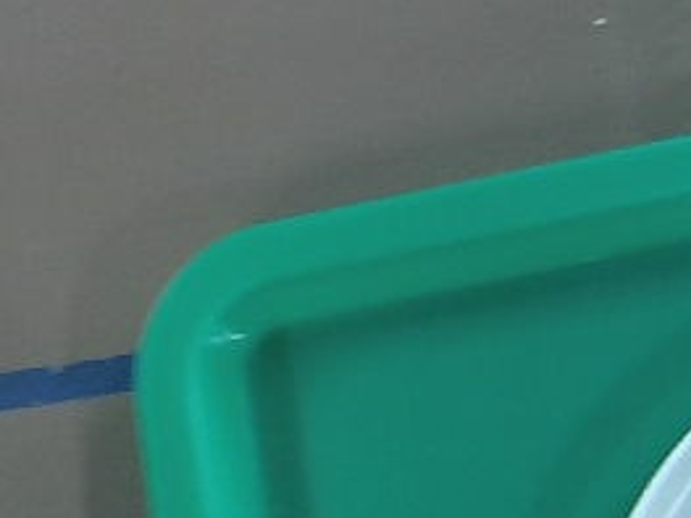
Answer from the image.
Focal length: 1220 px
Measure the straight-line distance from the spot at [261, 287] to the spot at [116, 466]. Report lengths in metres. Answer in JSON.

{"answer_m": 0.070}

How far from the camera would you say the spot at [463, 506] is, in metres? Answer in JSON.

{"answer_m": 0.329}

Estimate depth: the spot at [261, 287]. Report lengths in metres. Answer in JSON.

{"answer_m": 0.315}

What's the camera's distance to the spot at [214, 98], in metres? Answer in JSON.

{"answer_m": 0.346}

